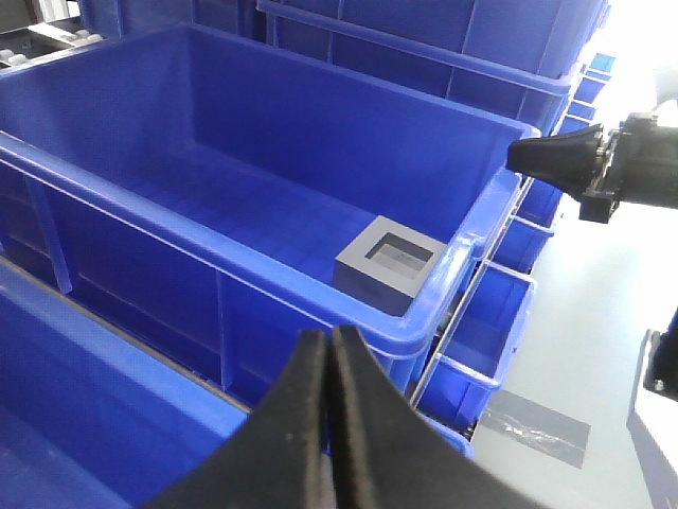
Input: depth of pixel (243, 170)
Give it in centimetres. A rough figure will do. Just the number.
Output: 72
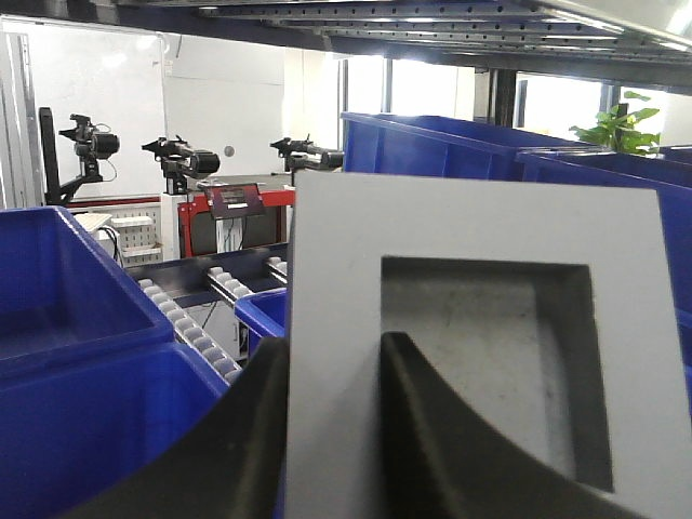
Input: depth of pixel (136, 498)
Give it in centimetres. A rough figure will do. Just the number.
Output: 6
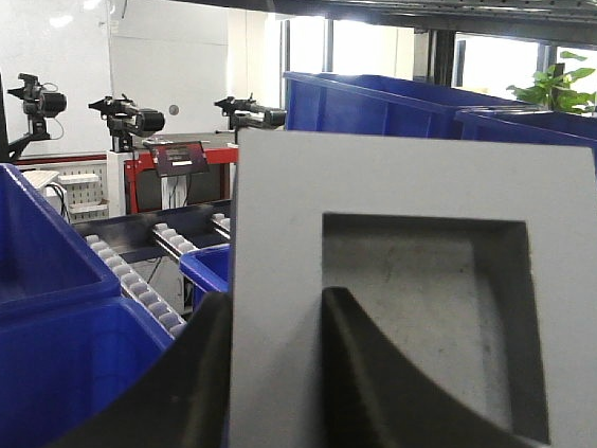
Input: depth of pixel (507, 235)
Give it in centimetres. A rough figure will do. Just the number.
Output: 14
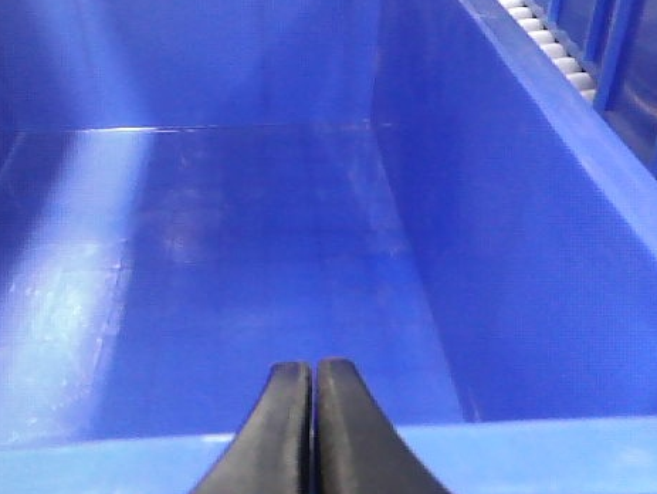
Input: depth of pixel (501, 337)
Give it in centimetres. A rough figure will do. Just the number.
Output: 30
